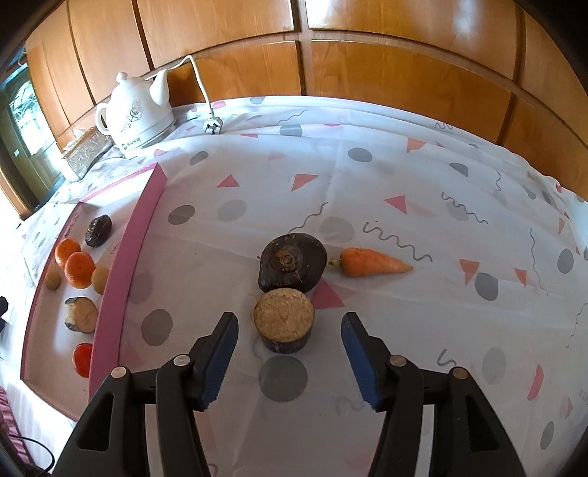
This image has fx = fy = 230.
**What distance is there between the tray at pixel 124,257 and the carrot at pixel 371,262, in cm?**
around 20.7 cm

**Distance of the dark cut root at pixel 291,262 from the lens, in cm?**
around 14.6 cm

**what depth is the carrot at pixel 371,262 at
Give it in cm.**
around 15.4 cm

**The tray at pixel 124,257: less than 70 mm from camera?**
no

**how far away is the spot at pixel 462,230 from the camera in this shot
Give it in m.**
around 0.179 m

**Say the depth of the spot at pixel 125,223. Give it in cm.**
around 22.2 cm

